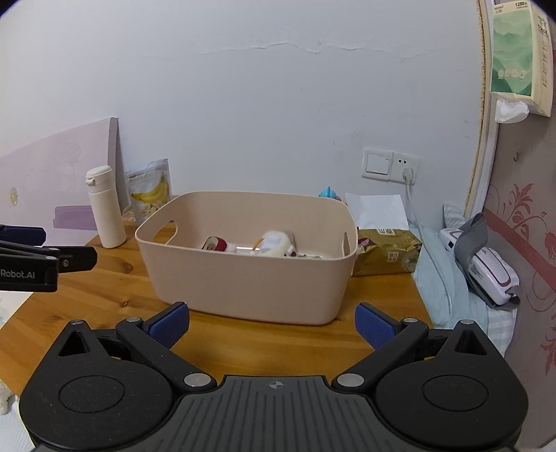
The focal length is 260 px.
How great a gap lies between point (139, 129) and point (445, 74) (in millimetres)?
960

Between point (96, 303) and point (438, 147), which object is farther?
point (438, 147)

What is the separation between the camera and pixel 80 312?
1.078 ft

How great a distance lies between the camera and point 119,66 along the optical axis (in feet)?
1.917

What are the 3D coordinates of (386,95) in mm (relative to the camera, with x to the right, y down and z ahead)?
(304, -411, 581)

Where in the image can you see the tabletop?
(115, 296)

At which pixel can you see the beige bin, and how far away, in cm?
(248, 274), 28.7 cm

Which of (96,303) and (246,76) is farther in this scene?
(246,76)

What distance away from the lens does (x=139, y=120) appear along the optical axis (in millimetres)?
683

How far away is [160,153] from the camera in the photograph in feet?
2.414

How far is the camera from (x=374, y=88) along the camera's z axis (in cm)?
57.7

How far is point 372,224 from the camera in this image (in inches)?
18.13

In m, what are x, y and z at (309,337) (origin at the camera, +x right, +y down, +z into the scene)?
(0.044, 0.122, 0.324)

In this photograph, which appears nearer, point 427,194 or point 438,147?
point 438,147

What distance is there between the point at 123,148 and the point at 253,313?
0.759 m

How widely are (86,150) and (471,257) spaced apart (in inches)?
45.38

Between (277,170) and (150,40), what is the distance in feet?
1.966

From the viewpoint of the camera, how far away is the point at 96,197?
17.30 inches

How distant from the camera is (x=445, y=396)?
4.4 centimetres
